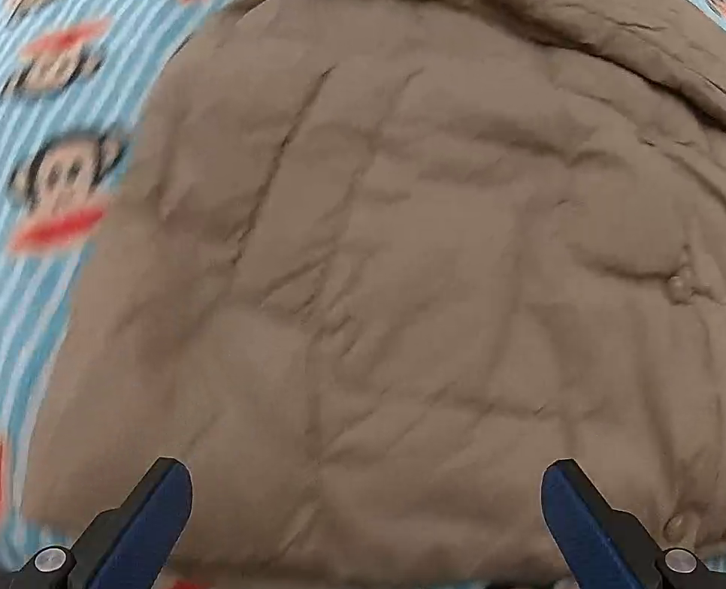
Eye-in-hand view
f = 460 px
The spot at 104,313 has a depth from the camera of 15.8 cm.
Measured from the camera, the spot at 289,519 is 15.2 cm away.
The camera is separated from the spot at 24,282 by 19.7 cm.
